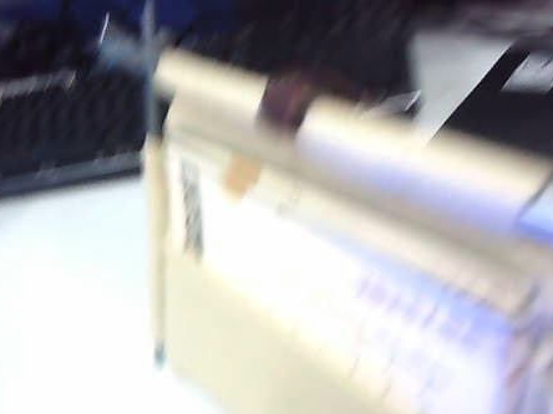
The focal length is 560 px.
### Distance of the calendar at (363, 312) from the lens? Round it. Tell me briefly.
Approximately 17cm.

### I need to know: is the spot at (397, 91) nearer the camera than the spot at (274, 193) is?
No

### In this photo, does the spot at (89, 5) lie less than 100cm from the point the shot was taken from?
Yes

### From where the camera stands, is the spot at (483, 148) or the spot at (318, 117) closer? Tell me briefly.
Looks like the spot at (318, 117).

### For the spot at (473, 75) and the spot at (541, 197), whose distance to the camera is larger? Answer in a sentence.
The spot at (473, 75) is further away.

